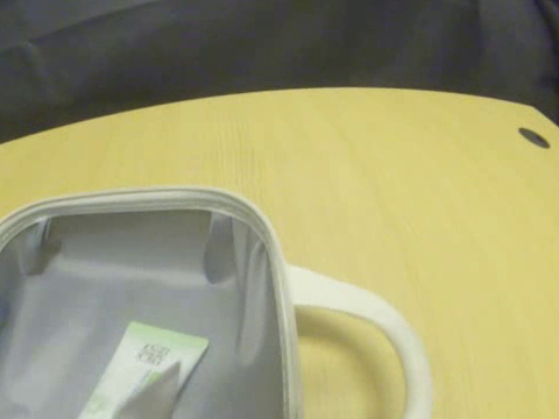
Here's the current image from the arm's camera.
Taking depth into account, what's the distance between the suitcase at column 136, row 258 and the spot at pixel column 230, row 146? 22.9 centimetres
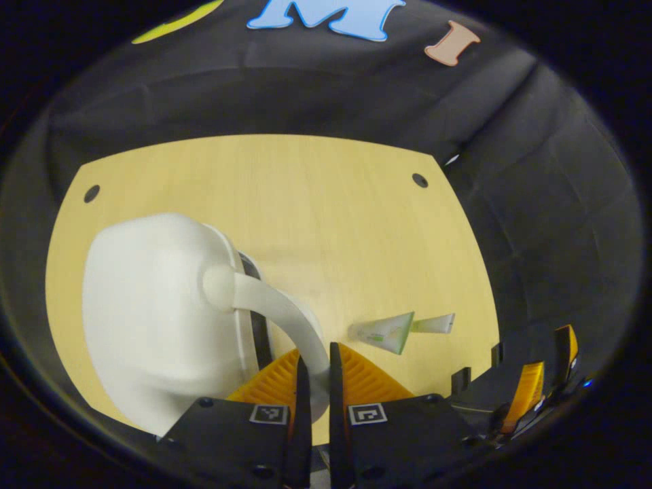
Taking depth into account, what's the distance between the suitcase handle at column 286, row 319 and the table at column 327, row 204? 40.4 centimetres
